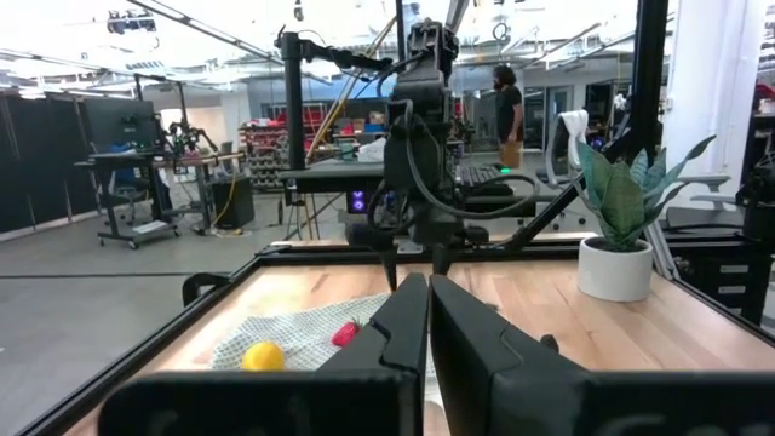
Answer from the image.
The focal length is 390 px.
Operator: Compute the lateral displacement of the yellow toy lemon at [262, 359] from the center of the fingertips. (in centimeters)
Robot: left 14.4 cm
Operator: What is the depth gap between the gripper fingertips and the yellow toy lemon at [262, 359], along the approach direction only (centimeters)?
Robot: ~23.3 cm
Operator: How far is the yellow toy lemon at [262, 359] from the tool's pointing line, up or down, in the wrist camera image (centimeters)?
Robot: down 21.5 cm
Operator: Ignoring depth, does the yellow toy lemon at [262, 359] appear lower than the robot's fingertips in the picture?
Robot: yes
